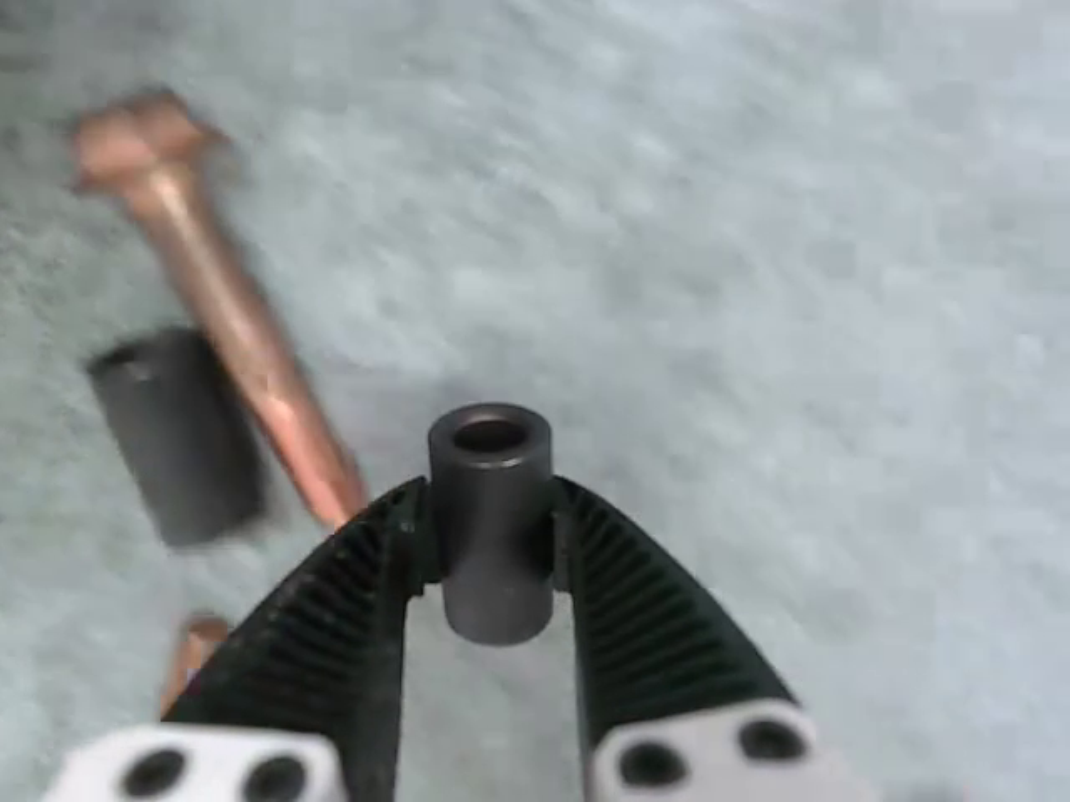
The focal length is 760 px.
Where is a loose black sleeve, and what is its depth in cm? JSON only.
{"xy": [176, 440], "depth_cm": 12.1}
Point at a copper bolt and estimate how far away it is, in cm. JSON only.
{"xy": [219, 301], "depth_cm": 11.7}
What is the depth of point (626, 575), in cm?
10.3
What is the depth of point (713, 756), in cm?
7.2
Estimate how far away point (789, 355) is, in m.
0.138
